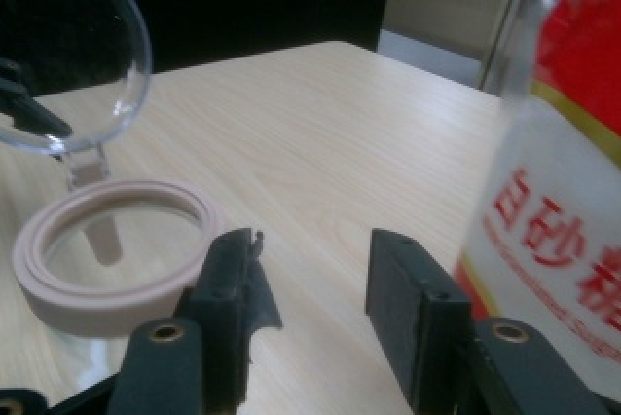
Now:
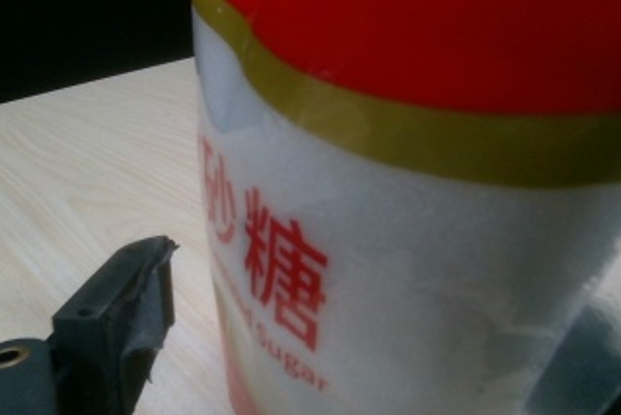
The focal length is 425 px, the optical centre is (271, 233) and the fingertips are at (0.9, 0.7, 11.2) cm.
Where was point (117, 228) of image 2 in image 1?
[305, 208]
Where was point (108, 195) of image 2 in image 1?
[288, 176]
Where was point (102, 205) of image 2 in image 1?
[286, 184]
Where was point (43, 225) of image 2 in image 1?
[243, 194]
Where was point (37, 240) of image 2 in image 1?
[243, 208]
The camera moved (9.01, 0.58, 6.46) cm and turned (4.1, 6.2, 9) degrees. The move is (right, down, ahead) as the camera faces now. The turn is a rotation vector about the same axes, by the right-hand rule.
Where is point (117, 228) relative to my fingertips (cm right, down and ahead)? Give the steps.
In image 1: (305, 208)
Lens distortion: small
With the camera's turn undone = (305, 208) rotated by (-4.1, -6.2, -9) degrees = (257, 237)
Parallax in x = 257 - 117 = 140 px
Pixels from centre = 257 - 271 = -14 px
Depth = (focal length × move right - pixels from centre × move ahead) / parallax = (425 × 9.01 - (-14) × 6.46) / 140 = (3829.25 - (-90.44)) / 140 = 3919.69 / 140 = 28.0 cm
Right of the camera = (x - centre x) × depth / focal length = (117 - 271) × 28.0 / 425 = -10.1 cm
Down from the camera = (y - centre y) × depth / focal length = (228 - 233) × 28.0 / 425 = -0.3 cm
Offset = (right, down, depth) - fingertips = (-10.1, -0.3, 28.0) - (0.9, 0.7, 11.2) = (-11.0, -1.0, 16.8) cm
Is that point where the fingertips would close? no
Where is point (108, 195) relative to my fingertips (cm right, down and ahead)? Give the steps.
In image 1: (288, 176)
Lens distortion: small
With the camera's turn undone = (288, 176) rotated by (-4.1, -6.2, -9) degrees = (235, 208)
Parallax in x = 235 - 108 = 127 px
Pixels from centre = 235 - 271 = -36 px
Depth = (focal length × move right - pixels from centre × move ahead) / parallax = (425 × 9.01 - (-36) × 6.46) / 127 = (3829.25 - (-232.56)) / 127 = 4061.81 / 127 = 32.0 cm
Right of the camera = (x - centre x) × depth / focal length = (108 - 271) × 32.0 / 425 = -12.3 cm
Down from the camera = (y - centre y) × depth / focal length = (195 - 233) × 32.0 / 425 = -2.9 cm
Offset = (right, down, depth) - fingertips = (-12.3, -2.9, 32.0) - (0.9, 0.7, 11.2) = (-13.2, -3.6, 20.8) cm
Is that point where the fingertips would close? no
